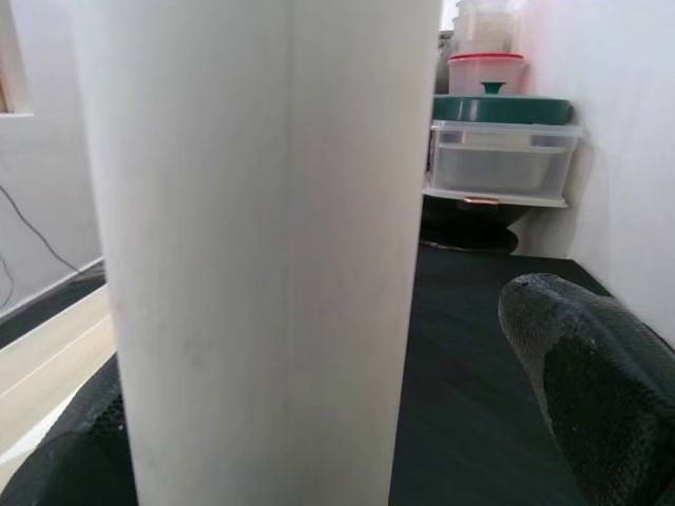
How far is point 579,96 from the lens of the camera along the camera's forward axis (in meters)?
0.816

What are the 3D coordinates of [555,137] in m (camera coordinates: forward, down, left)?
(0.841, -0.215, -0.428)

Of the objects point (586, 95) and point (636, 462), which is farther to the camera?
point (586, 95)

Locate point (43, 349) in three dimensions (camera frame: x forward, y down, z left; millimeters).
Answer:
(456, 109, 314)

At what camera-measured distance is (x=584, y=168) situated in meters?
0.780

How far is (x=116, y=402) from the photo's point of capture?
0.211ft

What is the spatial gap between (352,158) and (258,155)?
0.45 inches

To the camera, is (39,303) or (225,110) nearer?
(225,110)

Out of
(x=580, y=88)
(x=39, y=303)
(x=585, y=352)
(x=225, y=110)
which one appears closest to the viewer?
(x=225, y=110)

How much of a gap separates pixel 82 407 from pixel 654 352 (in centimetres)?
8.5

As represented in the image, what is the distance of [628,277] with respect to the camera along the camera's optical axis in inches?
25.18

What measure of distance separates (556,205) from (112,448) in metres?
0.914

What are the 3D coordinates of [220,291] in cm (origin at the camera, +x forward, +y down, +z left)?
(5.2, 0.5, 1.4)

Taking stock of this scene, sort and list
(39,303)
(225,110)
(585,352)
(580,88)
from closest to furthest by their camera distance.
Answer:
(225,110)
(585,352)
(39,303)
(580,88)

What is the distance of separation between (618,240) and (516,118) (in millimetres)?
328

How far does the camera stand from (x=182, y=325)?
0.054m

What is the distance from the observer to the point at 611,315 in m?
0.071

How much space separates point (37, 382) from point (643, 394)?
50.8cm

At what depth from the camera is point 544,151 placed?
85.5 cm

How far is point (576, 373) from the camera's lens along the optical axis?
0.070 m

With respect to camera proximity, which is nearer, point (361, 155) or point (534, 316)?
point (361, 155)

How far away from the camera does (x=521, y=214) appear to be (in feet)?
3.150
